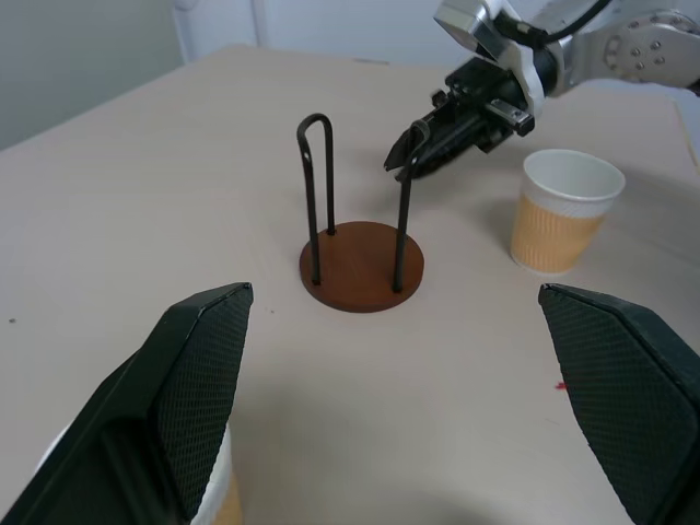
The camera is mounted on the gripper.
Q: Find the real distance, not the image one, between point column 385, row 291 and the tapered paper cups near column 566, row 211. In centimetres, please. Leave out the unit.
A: 14.1
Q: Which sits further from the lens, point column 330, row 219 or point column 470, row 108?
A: point column 330, row 219
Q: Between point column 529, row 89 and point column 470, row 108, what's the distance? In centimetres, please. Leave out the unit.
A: 4.4
